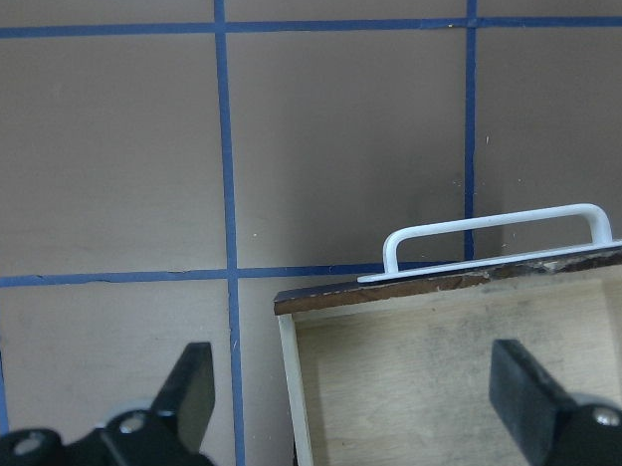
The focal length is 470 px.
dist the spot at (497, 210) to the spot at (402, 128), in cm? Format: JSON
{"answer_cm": 12.7}
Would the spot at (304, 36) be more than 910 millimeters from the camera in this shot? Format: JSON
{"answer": false}
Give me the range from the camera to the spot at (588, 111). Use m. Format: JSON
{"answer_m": 0.461}
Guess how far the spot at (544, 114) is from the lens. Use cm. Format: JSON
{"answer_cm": 46.1}
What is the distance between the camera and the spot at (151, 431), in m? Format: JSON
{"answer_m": 0.096}
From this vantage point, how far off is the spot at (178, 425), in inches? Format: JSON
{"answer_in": 4.4}
